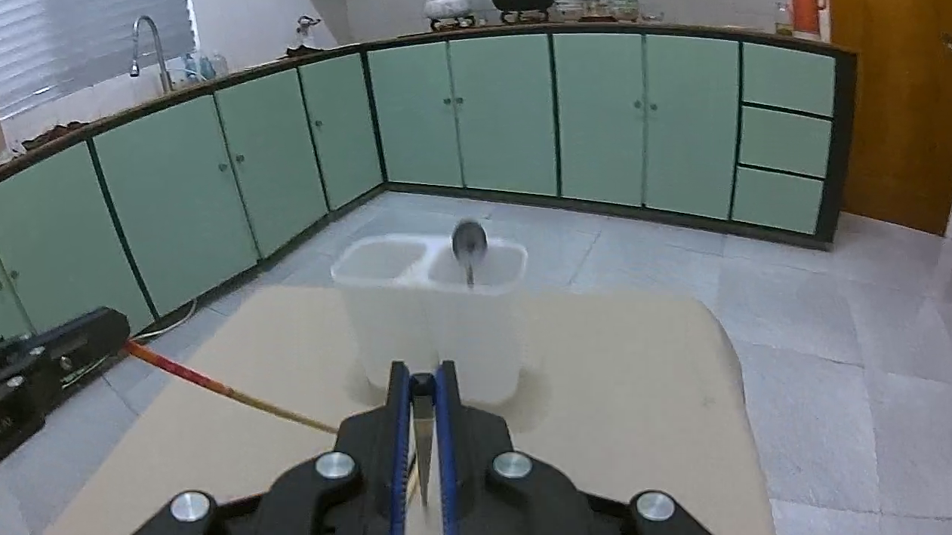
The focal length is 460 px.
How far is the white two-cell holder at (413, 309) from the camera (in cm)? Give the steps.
True size ≈ 13.8 cm
Edges: (348, 313), (516, 323)
Size in the image = √((516 − 348)² + (323 − 313)²) = 168 px
Distance from the camera = focal length × true size / size in the image = 460 × 13.8 / 168 = 37.8 cm
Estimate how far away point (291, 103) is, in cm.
178.6
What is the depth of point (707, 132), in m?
1.41
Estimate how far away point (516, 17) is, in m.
1.86
